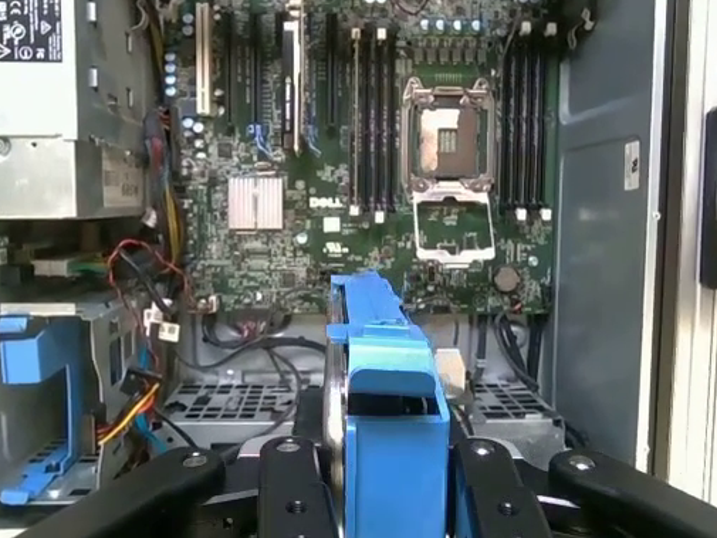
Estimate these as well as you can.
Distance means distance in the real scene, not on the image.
Query: How far is it from the spot at x=31, y=452 over to the spot at x=608, y=437?
Result: About 39.7 cm
Query: What's the depth of the spot at x=517, y=357 in this frame?
Result: About 50.1 cm
Query: What's the z-distance of the spot at x=188, y=286 from the camera?
Result: About 45.4 cm
Query: How far off is the spot at x=608, y=437 from whoever took this picture?
Result: About 38.7 cm
